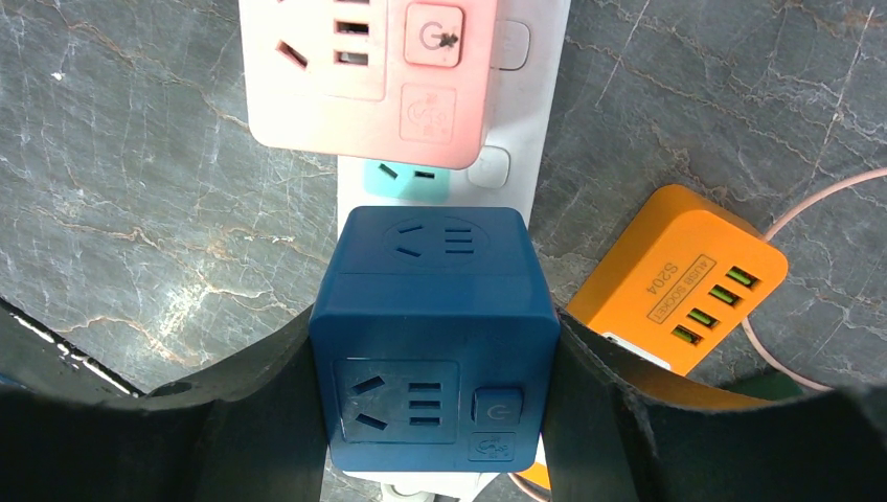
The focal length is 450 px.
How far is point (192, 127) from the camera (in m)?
0.212
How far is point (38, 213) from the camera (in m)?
0.248
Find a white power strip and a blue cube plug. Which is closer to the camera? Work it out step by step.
White power strip: at (497, 183), depth ≈ 16.9 cm
Blue cube plug: at (435, 326), depth ≈ 10.5 cm
Comparison: 10.5 < 16.9
Closer: blue cube plug
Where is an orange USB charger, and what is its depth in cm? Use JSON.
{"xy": [688, 271], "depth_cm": 17.3}
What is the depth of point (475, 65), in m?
0.100
